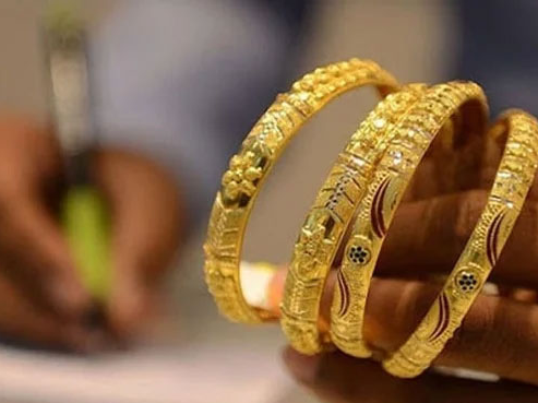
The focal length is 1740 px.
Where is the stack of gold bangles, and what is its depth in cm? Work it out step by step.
Pixel: (369, 206)
Opposite edges: (222, 311), (523, 111)
Span in pixels = √((523 − 222)² + (311 − 111)²) = 361 px
Physical span ≈ 8.2 cm
Distance = focal length × physical span ÷ span in pixels = 1740 × 8.2 ÷ 361 = 39.5 cm
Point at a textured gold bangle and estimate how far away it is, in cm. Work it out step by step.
Pixel: (391, 198)
Opposite edges: (332, 340), (452, 82)
Span in pixels = √((452 − 332)² + (340 − 82)²) = 285 px
Physical span ≈ 6.3 cm
Distance = focal length × physical span ÷ span in pixels = 1740 × 6.3 ÷ 285 = 38.5 cm
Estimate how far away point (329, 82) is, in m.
0.408
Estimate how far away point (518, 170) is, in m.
0.395
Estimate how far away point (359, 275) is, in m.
0.387
